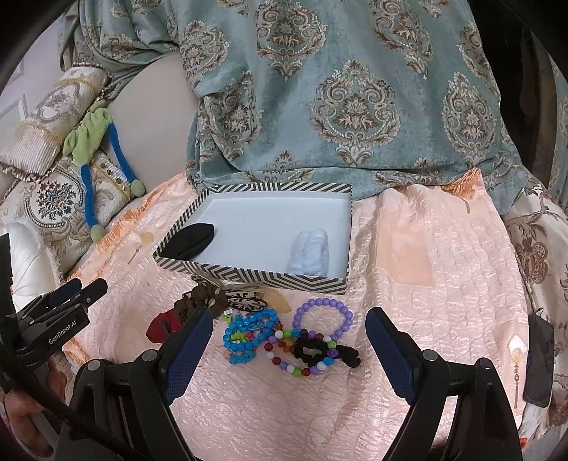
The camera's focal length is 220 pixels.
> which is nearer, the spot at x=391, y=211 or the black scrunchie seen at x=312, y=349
The black scrunchie seen at x=312, y=349 is the nearer one.
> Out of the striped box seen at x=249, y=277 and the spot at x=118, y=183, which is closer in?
The striped box seen at x=249, y=277 is closest.
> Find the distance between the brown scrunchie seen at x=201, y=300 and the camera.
28.1 cm, roughly.
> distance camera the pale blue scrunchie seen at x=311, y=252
Somewhere near 27.9 cm.
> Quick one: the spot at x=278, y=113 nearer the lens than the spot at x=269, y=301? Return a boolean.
False
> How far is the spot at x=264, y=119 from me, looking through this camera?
I'd say 45.3 cm.
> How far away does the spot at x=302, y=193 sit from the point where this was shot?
43.5 cm, roughly.
